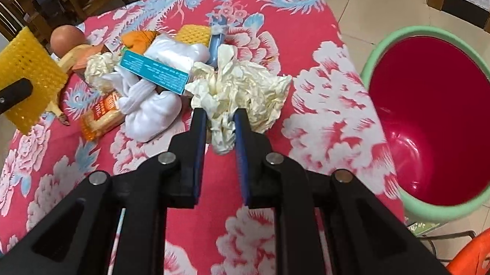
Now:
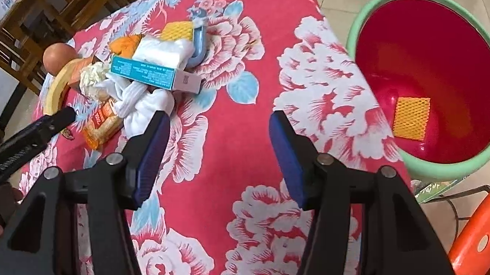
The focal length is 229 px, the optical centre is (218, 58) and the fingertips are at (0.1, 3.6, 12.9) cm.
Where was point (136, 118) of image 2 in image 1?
[139, 117]
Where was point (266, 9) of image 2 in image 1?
[286, 27]
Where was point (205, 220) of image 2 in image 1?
[194, 231]
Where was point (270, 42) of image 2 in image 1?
[287, 61]
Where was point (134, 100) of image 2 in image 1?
[140, 99]
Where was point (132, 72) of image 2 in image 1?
[143, 69]
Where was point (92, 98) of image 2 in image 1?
[96, 87]
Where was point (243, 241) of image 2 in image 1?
[231, 258]
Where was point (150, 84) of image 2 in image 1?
[160, 85]
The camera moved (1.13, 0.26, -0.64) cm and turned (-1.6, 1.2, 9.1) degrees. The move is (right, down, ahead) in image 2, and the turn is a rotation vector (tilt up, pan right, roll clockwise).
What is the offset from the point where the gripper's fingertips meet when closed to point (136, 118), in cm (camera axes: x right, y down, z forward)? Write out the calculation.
Same point in image 1: (139, 117)
Lens distortion: small
Without the rotation = (139, 117) rotated by (1.6, -1.2, -9.1) degrees = (144, 123)
Shift in x = 144 - 136 = 8 px, too small to triangulate
Depth by eye ≈ 21.4 cm
Right of the camera ≈ -8.2 cm
Down from the camera ≈ 6.0 cm
Offset = (right, down, depth) - fingertips = (-8.2, 6.0, 21.4) - (0.1, 3.6, 12.9) = (-8.3, 2.4, 8.5) cm
Between the fingers? no
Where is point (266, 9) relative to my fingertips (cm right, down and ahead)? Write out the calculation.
Same point in image 1: (286, 27)
Lens distortion: small
Without the rotation = (286, 27) rotated by (1.6, -1.2, -9.1) degrees = (275, 11)
Shift in x = 275 - 266 = 9 px, too small to triangulate
Depth by eye ≈ 28.4 cm
Right of the camera ≈ 6.2 cm
Down from the camera ≈ -6.2 cm
Offset = (right, down, depth) - fingertips = (6.2, -6.2, 28.4) - (0.1, 3.6, 12.9) = (6.1, -9.8, 15.5) cm
Between the fingers? no
